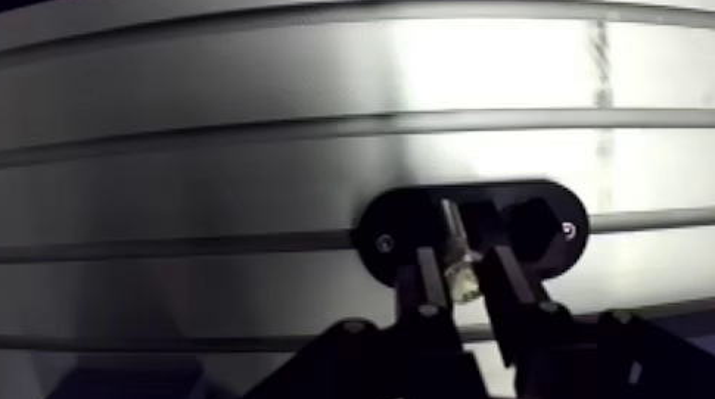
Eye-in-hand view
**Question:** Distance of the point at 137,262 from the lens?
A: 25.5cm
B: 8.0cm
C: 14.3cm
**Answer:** A

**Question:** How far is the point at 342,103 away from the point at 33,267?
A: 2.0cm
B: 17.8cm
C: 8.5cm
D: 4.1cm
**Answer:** B

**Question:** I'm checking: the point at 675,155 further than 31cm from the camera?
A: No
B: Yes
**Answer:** A

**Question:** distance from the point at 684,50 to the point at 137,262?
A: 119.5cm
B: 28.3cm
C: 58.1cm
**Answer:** B

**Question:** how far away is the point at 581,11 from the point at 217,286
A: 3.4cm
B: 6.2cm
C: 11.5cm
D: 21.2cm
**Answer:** D

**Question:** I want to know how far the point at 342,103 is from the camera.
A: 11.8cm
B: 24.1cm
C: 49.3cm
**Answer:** B

